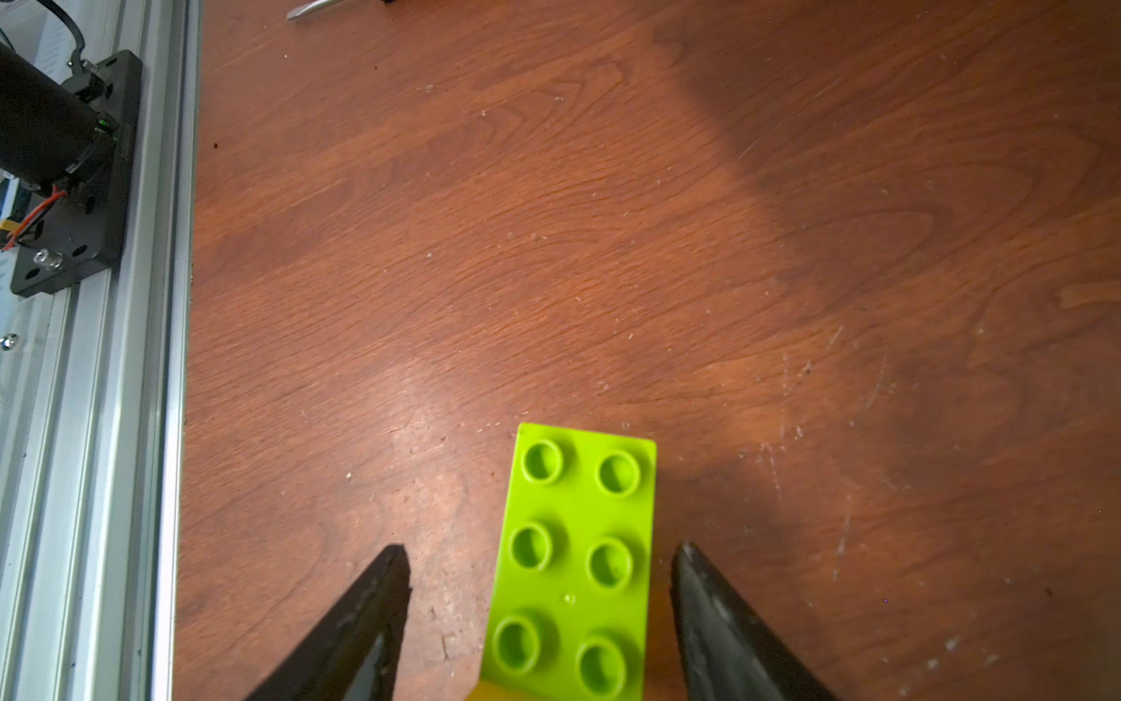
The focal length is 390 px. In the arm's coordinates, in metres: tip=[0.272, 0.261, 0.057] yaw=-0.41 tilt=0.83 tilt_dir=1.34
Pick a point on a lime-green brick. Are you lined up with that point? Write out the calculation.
Lime-green brick: at (577, 547)
Spot straight below the gripper: (544, 568)
Error right in the picture ≈ 0.010 m
Error up in the picture ≈ 0.005 m
Picture right, in the arm's axes = (cos(yaw), sin(yaw)) = (cos(-0.41), sin(-0.41)) = (0.917, -0.399)
Picture up, in the arm's axes = (-sin(yaw), cos(yaw)) = (0.399, 0.917)
Move = error right × picture right + error up × picture up = 0.010 × (0.917, -0.399) + 0.005 × (0.399, 0.917) = (0.011, 0.001) m
Target = tip + move = (0.272, 0.261) + (0.011, 0.001) = (0.283, 0.262) m
Distance to move = √(0.011² + 0.001²) = 0.011 m
Lined up (within 0.02 m)? 0.011 < 0.02, so yes
